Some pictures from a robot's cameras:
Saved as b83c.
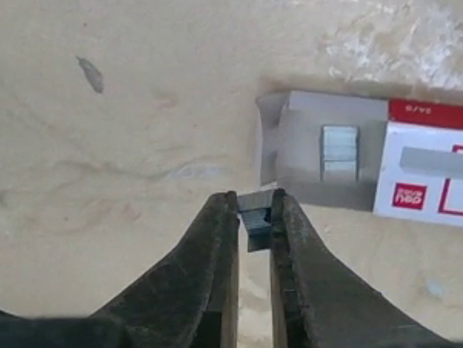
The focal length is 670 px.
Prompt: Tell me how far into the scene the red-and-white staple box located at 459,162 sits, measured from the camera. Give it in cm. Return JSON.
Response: {"answer_cm": 20.5}

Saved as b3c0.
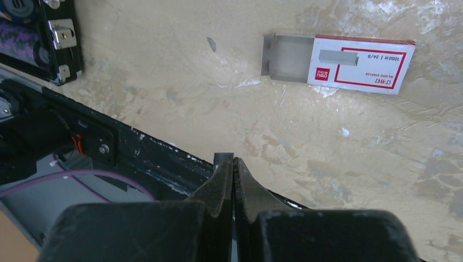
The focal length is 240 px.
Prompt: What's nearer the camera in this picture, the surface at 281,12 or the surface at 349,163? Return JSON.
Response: {"answer": "surface at 281,12"}

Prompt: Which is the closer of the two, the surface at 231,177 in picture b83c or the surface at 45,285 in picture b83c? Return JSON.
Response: {"answer": "surface at 231,177 in picture b83c"}

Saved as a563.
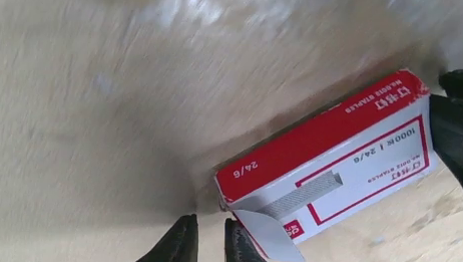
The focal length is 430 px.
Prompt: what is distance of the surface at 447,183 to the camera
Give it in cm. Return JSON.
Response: {"answer_cm": 19.6}

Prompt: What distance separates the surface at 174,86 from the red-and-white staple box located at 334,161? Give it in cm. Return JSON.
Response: {"answer_cm": 5.4}

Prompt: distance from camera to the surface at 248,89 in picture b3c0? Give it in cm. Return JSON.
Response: {"answer_cm": 23.4}

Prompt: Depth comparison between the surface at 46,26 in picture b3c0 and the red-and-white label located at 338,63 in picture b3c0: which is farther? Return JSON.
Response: {"answer": "surface at 46,26 in picture b3c0"}

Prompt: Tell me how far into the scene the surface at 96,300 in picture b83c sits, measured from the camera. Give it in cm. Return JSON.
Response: {"answer_cm": 30.0}

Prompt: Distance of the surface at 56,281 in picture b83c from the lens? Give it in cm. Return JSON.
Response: {"answer_cm": 29.7}

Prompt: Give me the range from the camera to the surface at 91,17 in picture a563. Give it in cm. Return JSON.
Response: {"answer_cm": 9.5}

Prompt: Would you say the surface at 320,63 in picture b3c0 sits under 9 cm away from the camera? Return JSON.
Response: {"answer": false}

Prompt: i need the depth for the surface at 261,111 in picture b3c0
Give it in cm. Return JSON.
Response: {"answer_cm": 24.2}

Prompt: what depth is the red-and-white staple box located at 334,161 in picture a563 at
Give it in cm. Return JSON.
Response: {"answer_cm": 13.1}

